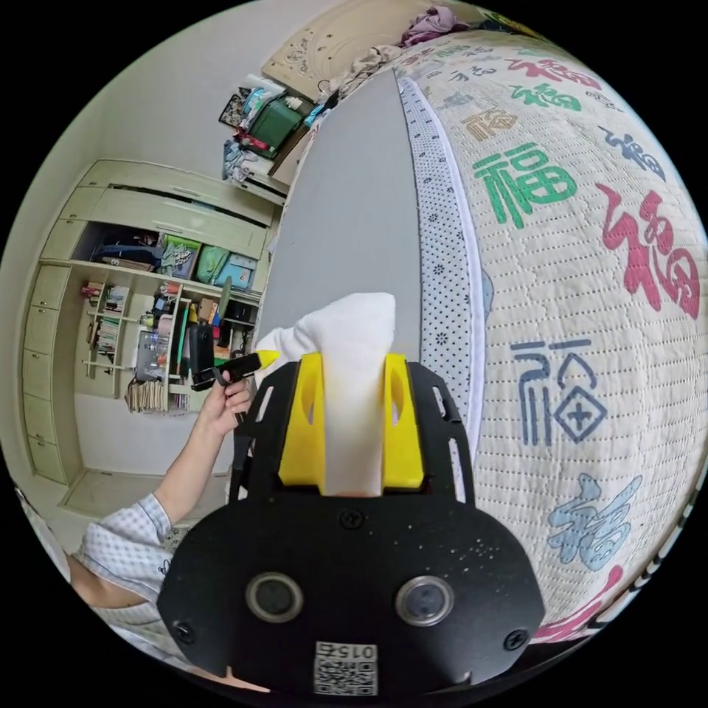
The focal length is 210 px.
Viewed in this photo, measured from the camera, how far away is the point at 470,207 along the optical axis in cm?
16.3

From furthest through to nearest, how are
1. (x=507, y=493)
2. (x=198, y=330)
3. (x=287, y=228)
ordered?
(x=287, y=228) → (x=198, y=330) → (x=507, y=493)

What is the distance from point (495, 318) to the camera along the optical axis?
0.148 meters

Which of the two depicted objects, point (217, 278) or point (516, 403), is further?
point (217, 278)

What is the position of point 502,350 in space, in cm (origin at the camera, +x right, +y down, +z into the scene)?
(11.7, -0.9, 14.3)

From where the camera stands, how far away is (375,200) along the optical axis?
261mm

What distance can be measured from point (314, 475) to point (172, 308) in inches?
98.53

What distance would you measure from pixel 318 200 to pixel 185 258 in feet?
7.098

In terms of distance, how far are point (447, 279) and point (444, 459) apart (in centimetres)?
16.9

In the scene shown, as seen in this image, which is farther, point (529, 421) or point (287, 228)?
point (287, 228)

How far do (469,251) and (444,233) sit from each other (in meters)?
0.037

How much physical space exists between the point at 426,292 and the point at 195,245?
101.18 inches

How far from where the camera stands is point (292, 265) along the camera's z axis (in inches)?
17.84

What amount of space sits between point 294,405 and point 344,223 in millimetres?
346

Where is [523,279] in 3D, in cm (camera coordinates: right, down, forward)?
(13.8, -6.8, 13.1)

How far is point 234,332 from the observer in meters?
2.362

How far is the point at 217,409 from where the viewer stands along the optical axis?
316 mm

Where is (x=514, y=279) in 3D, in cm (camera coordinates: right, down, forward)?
(13.2, -6.9, 13.7)

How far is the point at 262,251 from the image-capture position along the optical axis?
2.130 metres

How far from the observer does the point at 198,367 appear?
0.292 metres

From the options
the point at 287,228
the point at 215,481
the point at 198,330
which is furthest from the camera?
the point at 215,481

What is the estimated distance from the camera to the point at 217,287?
1.893 m

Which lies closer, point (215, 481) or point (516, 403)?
point (516, 403)
